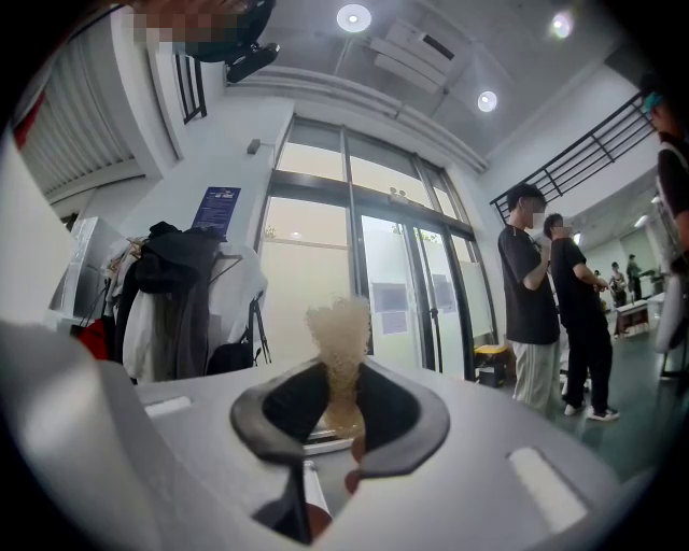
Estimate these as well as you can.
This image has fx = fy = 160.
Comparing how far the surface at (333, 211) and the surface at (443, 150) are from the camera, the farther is the surface at (443, 150).
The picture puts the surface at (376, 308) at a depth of 1.6 m.
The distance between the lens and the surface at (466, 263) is 2.4 m.
